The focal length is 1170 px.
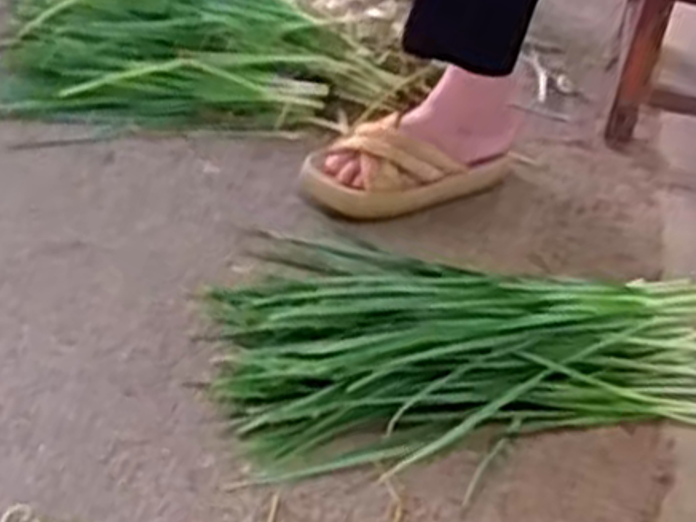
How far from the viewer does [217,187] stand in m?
1.32

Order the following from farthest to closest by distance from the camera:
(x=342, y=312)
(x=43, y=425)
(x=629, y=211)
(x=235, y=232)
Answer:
(x=629, y=211) > (x=235, y=232) > (x=342, y=312) > (x=43, y=425)

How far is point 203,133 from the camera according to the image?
138.8 centimetres

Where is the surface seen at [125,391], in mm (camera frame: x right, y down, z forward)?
(-218, 128, 1135)

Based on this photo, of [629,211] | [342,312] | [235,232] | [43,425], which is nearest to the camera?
[43,425]

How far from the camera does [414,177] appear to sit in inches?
51.18

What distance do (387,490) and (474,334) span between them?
18.1 centimetres

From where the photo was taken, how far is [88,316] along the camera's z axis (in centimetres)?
114.3

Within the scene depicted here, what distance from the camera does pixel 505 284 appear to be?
1200 mm

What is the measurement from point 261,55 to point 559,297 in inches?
20.66

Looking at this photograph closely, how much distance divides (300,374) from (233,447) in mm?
94

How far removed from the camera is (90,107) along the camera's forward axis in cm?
138.3

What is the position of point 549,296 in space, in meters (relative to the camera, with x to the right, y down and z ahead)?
(0.195, 0.034, 1.150)

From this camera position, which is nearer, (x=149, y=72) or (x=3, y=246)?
(x=3, y=246)

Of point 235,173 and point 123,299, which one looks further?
point 235,173

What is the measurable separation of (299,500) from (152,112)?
57.2cm

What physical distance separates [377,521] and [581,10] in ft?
3.13

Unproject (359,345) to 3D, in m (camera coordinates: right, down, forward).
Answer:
(0.011, 0.079, 1.102)

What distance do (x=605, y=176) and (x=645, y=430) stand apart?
1.354 feet

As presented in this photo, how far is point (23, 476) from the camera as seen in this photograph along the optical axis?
100.8cm

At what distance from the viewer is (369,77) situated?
4.856 ft

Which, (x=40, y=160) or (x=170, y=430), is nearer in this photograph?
(x=170, y=430)

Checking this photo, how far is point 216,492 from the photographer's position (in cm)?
101.9
